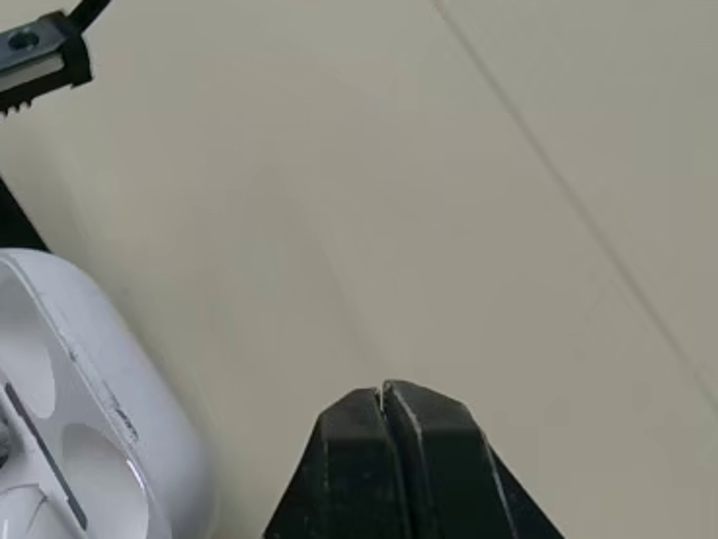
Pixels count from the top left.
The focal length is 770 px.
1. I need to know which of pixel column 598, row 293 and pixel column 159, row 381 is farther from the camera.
pixel column 598, row 293
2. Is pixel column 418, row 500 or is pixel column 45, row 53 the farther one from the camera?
pixel column 45, row 53
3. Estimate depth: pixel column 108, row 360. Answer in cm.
approx. 8.9 cm
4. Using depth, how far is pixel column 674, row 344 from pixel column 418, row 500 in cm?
approx. 24.0 cm
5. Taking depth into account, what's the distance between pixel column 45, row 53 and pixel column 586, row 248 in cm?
approx. 22.1 cm
